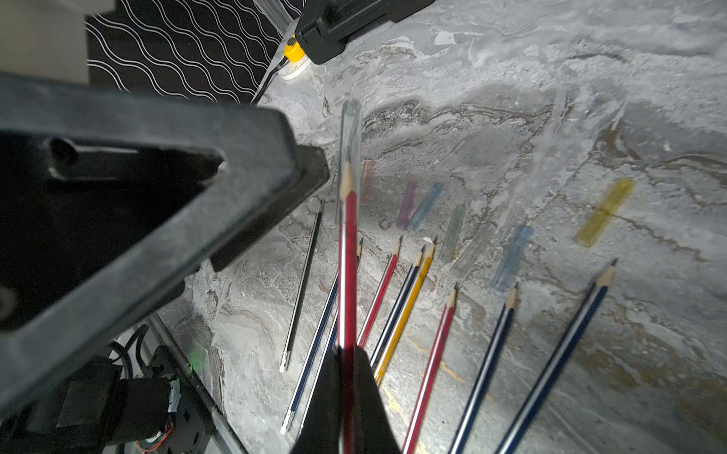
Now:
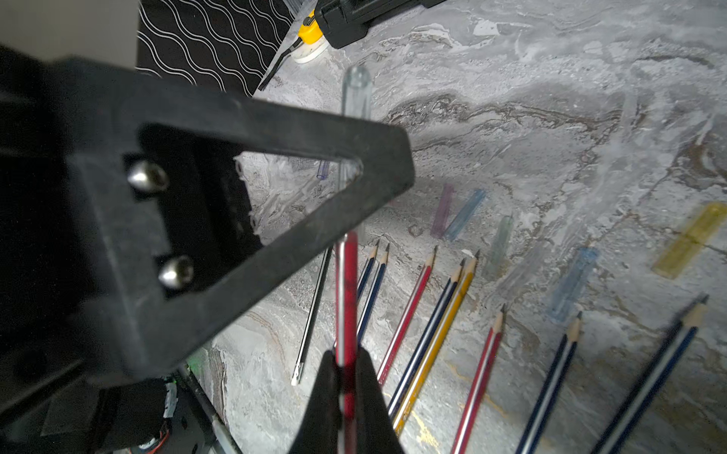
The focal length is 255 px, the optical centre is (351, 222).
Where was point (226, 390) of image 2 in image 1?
[223, 383]
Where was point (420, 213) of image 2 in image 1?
[389, 209]
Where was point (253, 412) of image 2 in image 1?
[247, 400]
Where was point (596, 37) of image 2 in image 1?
[534, 41]
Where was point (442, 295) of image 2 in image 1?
[406, 279]
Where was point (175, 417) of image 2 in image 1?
[178, 411]
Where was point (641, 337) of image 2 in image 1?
[565, 299]
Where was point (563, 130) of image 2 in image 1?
[506, 125]
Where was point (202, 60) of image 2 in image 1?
[197, 84]
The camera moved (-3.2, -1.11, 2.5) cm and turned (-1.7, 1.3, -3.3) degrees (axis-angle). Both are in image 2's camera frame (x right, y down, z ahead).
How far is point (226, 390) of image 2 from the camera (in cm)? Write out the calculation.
Same point in image 1: (223, 383)
Lens distortion: small, but non-square pixels can throw off triangulation
Depth ≈ 28.8 cm
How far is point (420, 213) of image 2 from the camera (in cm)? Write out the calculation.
Same point in image 1: (389, 209)
Lens distortion: small
With the camera's turn undone = (389, 209) rotated by (1.7, -1.3, 3.3) degrees = (384, 203)
Disparity in x = 384 - 420 = -36 px
Pixels from centre = 384 - 351 = 33 px
Depth = (focal length · move right - pixels from centre · move ahead) / disparity = (255 · (-3.2) - 33 · 2.5) / (-36) = (-816 - 82.5) / (-36) = -898.5 / (-36) = 25.0 cm
